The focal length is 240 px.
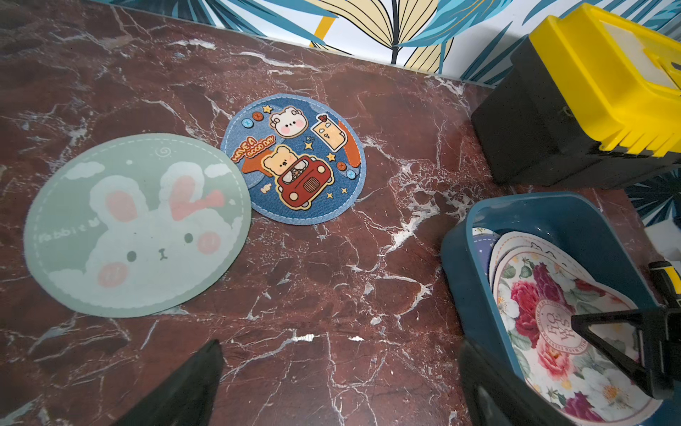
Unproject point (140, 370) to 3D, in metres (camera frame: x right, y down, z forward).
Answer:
(-0.159, 0.119, 0.190)

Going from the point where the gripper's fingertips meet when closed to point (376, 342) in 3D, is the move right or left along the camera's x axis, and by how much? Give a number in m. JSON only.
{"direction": "right", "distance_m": 0.039}

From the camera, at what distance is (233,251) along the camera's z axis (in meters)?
0.241

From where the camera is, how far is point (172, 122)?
0.908 ft

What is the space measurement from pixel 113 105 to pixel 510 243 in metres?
0.512

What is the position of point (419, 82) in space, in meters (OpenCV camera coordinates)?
(0.147, -0.223, 0.440)

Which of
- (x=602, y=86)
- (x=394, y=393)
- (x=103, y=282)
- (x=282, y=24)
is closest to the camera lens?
(x=103, y=282)

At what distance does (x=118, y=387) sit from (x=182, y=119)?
24.9 centimetres

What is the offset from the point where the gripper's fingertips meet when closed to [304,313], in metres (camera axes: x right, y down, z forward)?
(-0.035, 0.046, 0.145)

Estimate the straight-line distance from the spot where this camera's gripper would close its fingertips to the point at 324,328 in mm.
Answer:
158

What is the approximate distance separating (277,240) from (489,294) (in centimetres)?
21.5

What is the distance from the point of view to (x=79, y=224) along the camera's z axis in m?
0.214

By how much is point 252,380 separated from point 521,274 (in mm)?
326

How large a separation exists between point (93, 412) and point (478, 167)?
1.689 ft

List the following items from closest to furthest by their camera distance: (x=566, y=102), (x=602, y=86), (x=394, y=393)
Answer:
(x=394, y=393) < (x=602, y=86) < (x=566, y=102)

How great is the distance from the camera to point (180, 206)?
24.3cm

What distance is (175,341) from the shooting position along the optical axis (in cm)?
20.3

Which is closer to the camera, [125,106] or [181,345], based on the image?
[181,345]

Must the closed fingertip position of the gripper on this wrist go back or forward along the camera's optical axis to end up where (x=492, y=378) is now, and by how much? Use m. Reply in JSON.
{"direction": "back", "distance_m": 0.022}

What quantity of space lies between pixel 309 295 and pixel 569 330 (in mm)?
314

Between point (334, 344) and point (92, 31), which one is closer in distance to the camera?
point (334, 344)

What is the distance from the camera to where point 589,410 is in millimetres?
244

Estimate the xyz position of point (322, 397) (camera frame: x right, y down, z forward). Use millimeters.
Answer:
(-16, 159, 218)

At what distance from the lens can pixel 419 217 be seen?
326 mm

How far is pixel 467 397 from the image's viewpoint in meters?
0.088

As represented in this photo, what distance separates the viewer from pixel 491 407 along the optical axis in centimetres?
7.8

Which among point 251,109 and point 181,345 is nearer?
point 181,345
